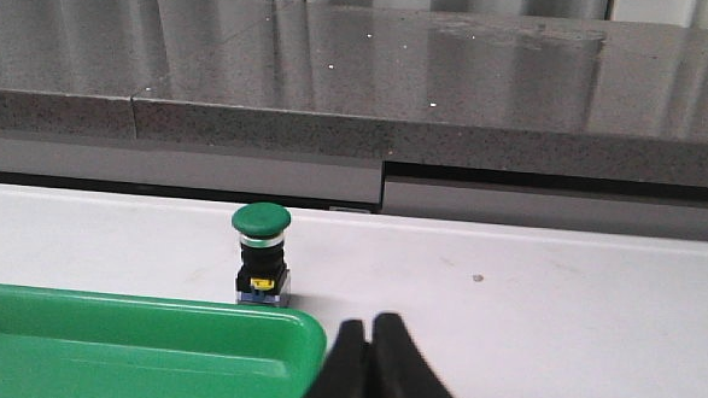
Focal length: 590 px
left or right of the jaws: the green button @ <257, 220>
left

How much distance separates the camera from the green tray @ <121, 397>?
13.4 inches

Would the hand remain short of the green button @ <257, 220> following a 4 inches forward move along its axis? Answer yes or no.
yes

how far left-right is the green tray @ <121, 397> relative to the hand
left by 5.6 inches

